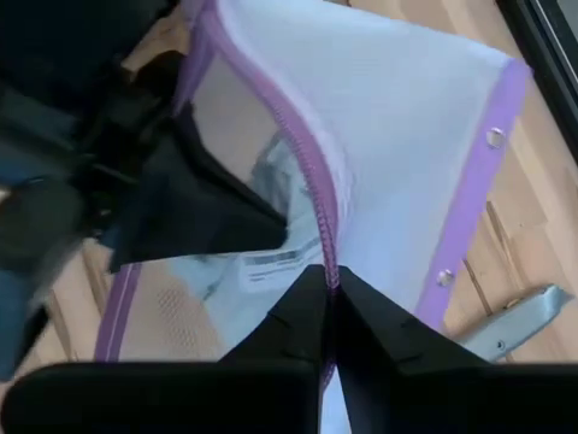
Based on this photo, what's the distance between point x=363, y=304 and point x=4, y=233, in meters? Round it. about 0.09 meters
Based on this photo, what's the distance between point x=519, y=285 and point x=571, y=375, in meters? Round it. about 0.36 meters
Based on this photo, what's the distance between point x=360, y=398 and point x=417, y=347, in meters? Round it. about 0.02 meters
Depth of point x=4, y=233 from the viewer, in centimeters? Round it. about 10 centimeters
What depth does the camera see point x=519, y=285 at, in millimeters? about 345 millimeters
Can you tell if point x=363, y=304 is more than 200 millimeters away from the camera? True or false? false
